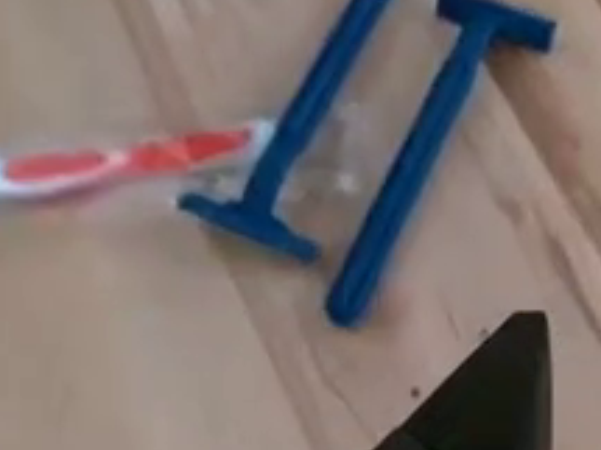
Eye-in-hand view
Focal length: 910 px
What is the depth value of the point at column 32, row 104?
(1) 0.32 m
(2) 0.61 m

1

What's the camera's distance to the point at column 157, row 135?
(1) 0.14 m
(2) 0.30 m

2

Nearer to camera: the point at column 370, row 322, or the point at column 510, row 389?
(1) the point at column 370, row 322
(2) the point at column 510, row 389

2

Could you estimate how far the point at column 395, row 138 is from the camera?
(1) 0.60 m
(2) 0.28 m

2

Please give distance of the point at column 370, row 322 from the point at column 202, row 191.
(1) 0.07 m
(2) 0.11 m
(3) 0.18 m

1

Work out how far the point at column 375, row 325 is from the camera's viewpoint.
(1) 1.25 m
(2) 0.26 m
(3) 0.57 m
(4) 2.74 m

2

